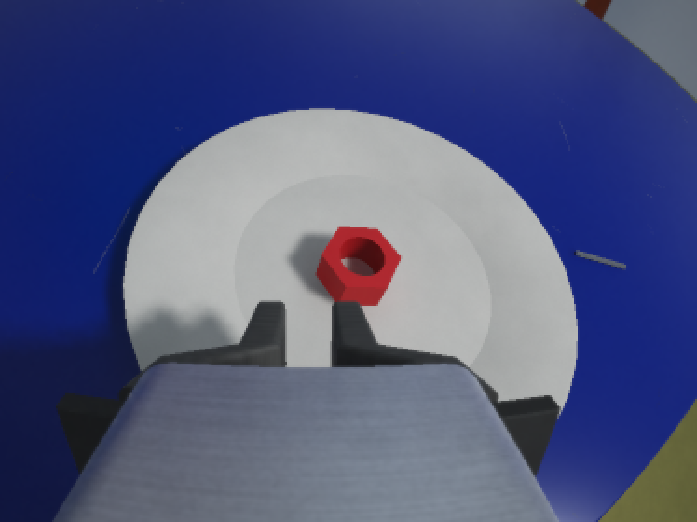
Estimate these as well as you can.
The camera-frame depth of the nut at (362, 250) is twenty-one centimetres.
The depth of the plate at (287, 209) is twenty-two centimetres.
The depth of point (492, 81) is thirty-six centimetres.
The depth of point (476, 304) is twenty-one centimetres.
